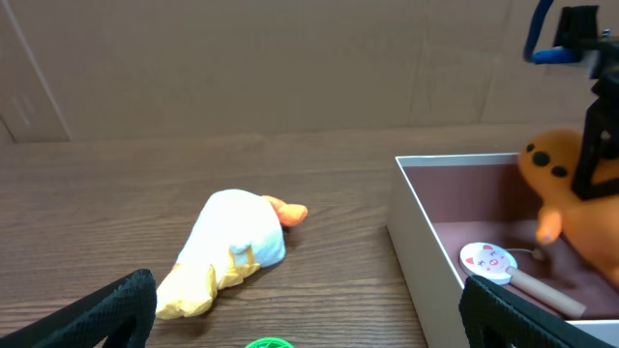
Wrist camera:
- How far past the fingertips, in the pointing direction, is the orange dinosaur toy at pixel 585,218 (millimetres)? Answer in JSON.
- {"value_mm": 141}
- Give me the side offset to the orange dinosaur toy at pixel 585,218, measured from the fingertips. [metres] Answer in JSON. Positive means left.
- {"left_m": -0.224}
